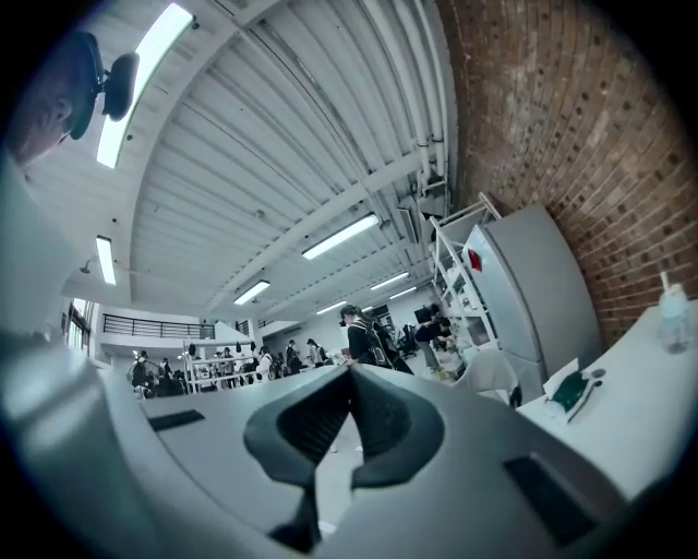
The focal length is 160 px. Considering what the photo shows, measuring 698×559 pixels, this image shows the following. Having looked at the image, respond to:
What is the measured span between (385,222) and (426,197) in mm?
694

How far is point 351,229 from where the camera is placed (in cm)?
222.8

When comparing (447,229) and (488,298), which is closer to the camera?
(488,298)

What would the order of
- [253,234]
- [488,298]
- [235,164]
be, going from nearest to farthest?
[488,298] < [235,164] < [253,234]

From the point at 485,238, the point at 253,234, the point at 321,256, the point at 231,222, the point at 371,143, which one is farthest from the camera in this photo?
the point at 321,256

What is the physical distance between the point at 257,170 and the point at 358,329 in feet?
6.653

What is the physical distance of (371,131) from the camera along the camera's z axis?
1.398 metres

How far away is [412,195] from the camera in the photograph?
2335mm

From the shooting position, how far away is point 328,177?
71.75 inches

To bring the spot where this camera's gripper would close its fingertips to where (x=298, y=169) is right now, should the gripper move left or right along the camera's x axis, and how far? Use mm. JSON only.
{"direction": "left", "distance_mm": 576}

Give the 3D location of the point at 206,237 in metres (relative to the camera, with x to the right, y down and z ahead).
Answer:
(-2.108, -0.684, 1.941)

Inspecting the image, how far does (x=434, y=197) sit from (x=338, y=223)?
153.2 centimetres

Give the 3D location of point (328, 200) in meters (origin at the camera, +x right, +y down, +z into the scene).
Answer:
(-0.296, -1.164, 2.151)

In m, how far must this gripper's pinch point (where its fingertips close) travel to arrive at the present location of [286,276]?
3.960

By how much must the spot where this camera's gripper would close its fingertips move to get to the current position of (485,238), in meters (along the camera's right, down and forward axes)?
(0.817, -0.324, 0.702)

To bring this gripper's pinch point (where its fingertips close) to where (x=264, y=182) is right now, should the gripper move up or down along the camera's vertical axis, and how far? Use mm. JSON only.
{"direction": "up", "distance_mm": 1214}

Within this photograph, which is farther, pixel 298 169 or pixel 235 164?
pixel 298 169

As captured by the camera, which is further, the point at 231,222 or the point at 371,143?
the point at 231,222

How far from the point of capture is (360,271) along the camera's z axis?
14.583ft

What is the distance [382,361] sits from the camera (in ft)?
4.889

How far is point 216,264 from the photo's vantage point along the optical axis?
2543 millimetres

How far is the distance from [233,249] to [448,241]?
9.921 ft

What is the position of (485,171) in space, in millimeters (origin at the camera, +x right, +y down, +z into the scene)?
(1303, -1076, 1142)

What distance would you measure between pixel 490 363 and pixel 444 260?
6.015ft

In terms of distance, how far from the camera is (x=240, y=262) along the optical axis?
274.2 centimetres

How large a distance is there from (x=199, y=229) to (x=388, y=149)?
2698 mm

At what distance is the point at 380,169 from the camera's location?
6.081 feet
